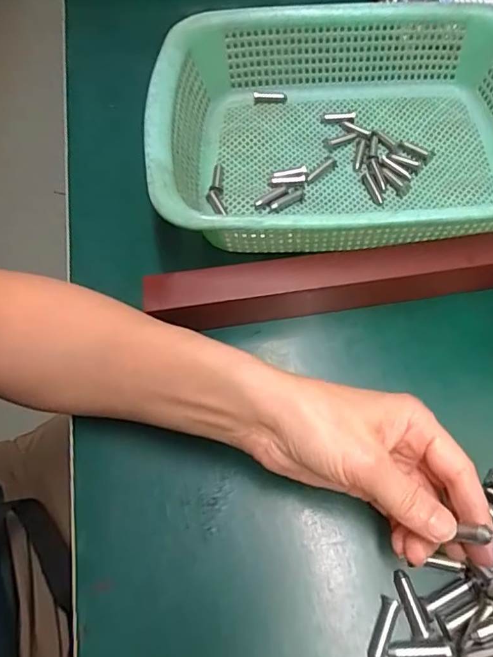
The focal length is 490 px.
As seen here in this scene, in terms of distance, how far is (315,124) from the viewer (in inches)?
16.49

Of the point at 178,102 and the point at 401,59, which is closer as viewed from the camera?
the point at 178,102

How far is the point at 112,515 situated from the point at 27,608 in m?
0.19

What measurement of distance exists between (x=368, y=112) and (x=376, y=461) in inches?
12.85

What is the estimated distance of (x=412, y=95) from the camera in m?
0.42

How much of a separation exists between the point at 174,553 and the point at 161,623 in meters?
0.03

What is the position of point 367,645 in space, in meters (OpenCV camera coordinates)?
(0.064, 0.159, 0.269)

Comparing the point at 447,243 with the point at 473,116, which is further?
the point at 473,116

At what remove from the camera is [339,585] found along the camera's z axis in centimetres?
28.1

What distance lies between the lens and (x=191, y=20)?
37.6cm

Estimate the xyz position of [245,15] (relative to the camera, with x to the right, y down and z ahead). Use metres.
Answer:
(-0.001, -0.255, 0.375)

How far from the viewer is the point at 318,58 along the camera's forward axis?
0.40 m

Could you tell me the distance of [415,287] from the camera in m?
0.33

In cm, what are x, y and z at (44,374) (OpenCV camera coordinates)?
(-10.8, 2.2, 29.5)

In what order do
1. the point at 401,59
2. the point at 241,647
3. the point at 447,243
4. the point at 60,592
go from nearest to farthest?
the point at 241,647 < the point at 447,243 < the point at 401,59 < the point at 60,592

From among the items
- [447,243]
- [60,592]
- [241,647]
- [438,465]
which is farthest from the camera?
[60,592]

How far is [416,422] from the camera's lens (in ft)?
0.81

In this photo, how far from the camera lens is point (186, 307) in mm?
317

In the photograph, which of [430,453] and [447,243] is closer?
[430,453]

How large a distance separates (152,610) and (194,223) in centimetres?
20.7

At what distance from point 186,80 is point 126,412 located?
0.25 meters

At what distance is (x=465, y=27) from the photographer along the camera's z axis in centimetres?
36.8

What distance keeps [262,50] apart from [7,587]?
1.509ft
